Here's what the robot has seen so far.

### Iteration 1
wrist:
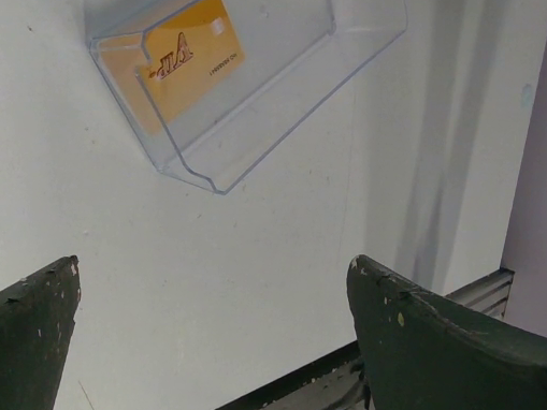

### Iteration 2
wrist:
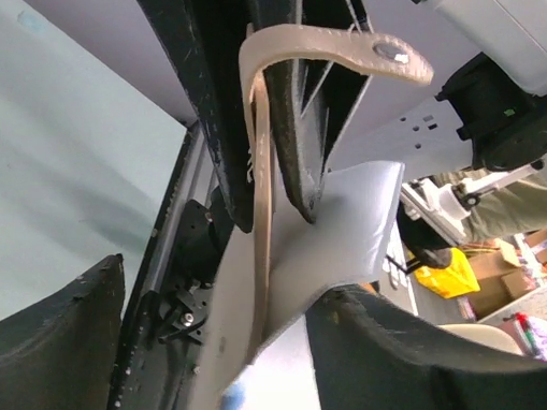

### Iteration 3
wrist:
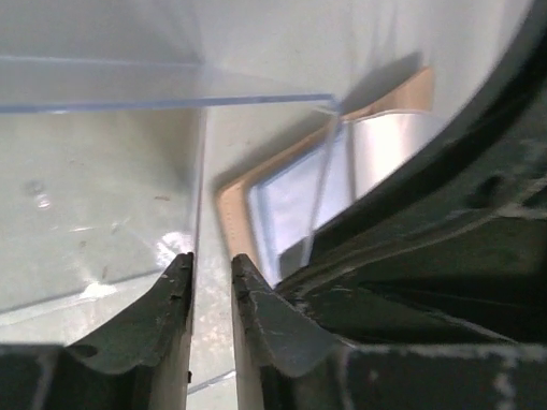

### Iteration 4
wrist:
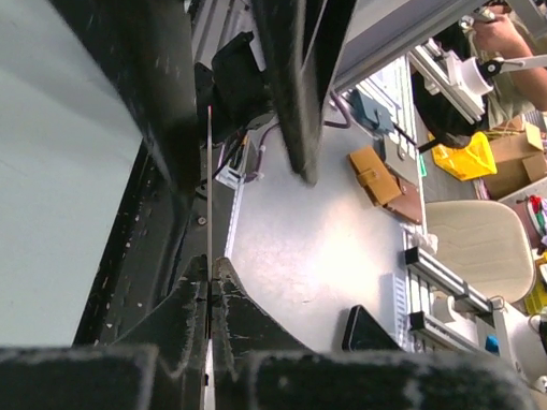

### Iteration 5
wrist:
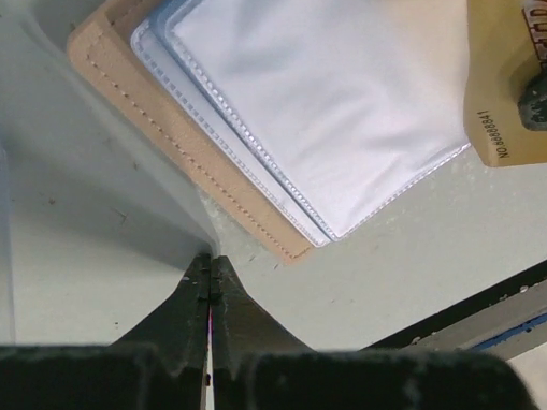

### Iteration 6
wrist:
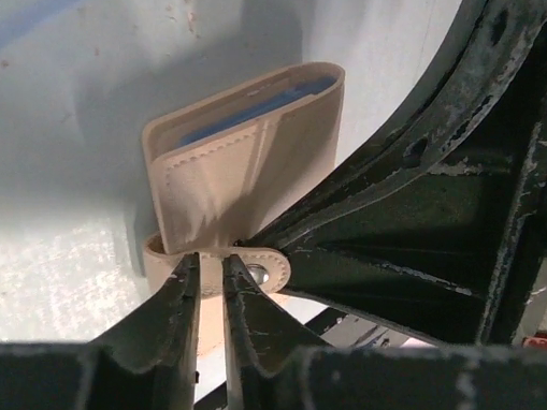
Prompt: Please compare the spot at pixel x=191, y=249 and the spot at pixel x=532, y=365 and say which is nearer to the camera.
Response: The spot at pixel x=532, y=365

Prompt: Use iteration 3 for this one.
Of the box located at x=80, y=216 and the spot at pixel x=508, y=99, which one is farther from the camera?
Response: The box located at x=80, y=216

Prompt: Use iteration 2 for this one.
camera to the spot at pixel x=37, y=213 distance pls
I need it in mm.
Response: 442 millimeters

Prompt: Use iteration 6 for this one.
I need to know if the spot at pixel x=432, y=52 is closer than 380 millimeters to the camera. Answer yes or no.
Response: Yes

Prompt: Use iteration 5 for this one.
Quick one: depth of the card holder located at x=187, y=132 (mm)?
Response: 105 millimeters

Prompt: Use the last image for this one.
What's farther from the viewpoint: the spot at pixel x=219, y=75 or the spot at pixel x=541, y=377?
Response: The spot at pixel x=219, y=75

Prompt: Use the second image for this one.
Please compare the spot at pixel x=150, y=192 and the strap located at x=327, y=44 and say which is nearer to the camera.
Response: The strap located at x=327, y=44

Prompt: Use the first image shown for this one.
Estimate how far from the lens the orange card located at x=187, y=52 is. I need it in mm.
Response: 272 millimeters

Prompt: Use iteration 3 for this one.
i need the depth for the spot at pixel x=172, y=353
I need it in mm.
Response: 82 millimeters

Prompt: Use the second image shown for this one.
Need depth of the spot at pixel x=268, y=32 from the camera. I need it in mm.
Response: 141 millimeters

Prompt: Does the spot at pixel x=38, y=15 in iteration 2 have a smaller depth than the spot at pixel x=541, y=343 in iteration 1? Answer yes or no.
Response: No

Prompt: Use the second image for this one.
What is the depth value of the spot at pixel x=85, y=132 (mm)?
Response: 554 millimeters

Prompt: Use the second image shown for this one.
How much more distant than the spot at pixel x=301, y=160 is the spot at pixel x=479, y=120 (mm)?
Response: 280 millimeters

